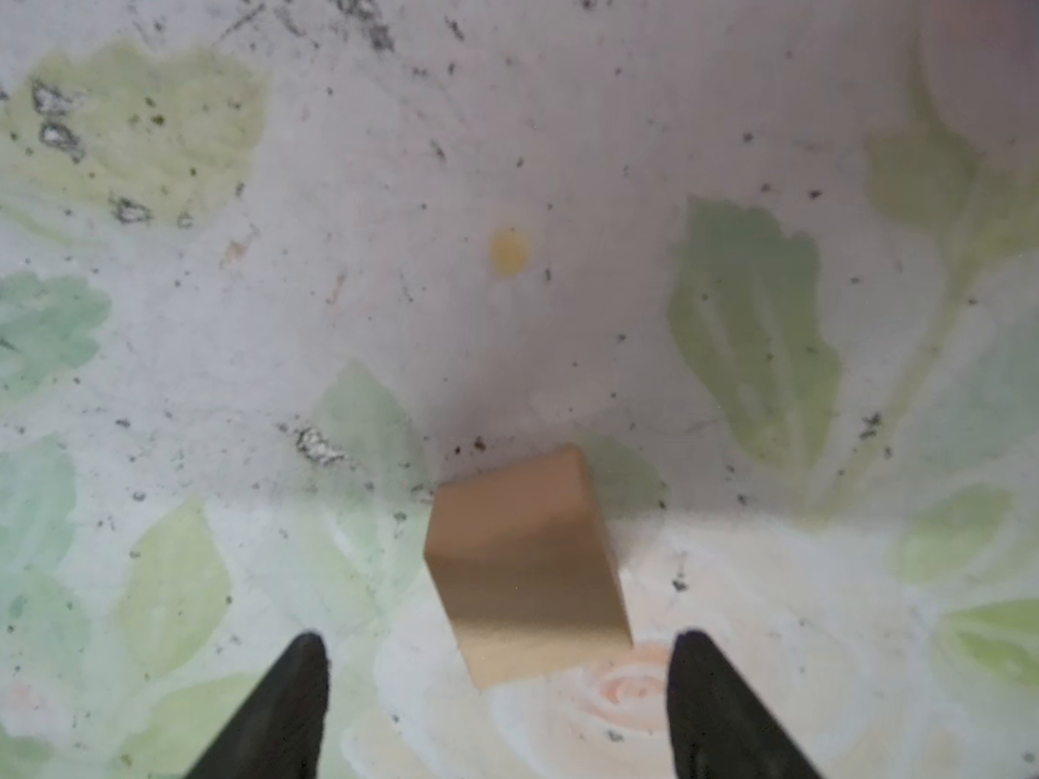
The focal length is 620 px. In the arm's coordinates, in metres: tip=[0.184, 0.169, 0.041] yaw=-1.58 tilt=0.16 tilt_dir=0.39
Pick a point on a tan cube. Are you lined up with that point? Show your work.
Tan cube: pixel (519, 559)
Where the gripper would land: (495, 606)
Gap right in the picture ≈ 0.004 m
Gap up in the picture ≈ 0.008 m
Picture right, in the arm's axes = (cos(yaw), sin(yaw)) = (cos(-1.58), sin(-1.58)) = (-0.009, -1.000)
Picture up, in the arm's axes = (-sin(yaw), cos(yaw)) = (1.000, -0.009)
Move = gap right × picture right + gap up × picture up = 0.004 × (-0.009, -1.000) + 0.008 × (1.000, -0.009) = (0.008, -0.004) m
New position = tip + move = (0.184, 0.169) + (0.008, -0.004) = (0.192, 0.165) m
Distance to move = √(0.008² + (-0.004)²) = 0.009 m
Lined up (within 0.02 m)? 0.009 < 0.02, so yes
